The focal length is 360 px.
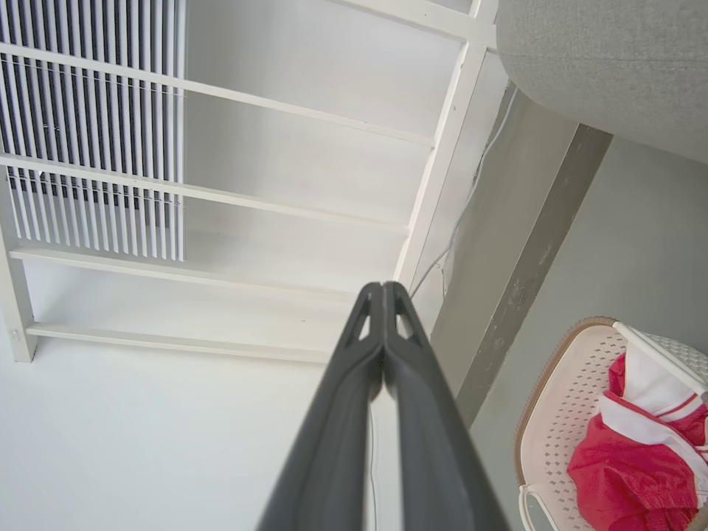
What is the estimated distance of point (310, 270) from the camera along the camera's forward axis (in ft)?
3.620

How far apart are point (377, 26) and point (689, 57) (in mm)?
824

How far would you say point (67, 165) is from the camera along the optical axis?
0.712 m

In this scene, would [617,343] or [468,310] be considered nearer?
[617,343]

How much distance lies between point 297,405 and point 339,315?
0.266 meters

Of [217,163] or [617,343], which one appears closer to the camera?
[617,343]

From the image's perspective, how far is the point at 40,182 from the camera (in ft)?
2.457

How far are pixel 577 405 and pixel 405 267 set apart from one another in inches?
17.27

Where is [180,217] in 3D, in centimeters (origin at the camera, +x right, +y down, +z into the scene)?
(-39.2, -11.0, 83.4)

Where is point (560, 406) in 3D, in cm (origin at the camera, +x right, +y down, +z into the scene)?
(29.9, 20.4, 50.4)

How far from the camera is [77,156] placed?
2.378 ft

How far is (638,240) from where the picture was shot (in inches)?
20.52

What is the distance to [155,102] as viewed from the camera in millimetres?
710

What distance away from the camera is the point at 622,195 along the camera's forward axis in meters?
0.561

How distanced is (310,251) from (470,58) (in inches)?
25.21

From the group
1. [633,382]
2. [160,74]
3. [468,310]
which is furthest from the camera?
[468,310]

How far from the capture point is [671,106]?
0.650 feet

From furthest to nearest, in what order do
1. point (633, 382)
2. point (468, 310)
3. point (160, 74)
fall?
1. point (468, 310)
2. point (160, 74)
3. point (633, 382)

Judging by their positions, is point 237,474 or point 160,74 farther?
point 237,474

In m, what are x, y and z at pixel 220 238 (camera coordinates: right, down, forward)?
(-0.374, -0.077, 1.038)

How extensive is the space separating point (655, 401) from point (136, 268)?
0.961 metres

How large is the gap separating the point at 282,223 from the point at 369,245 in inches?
10.31

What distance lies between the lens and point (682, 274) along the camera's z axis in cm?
44.8
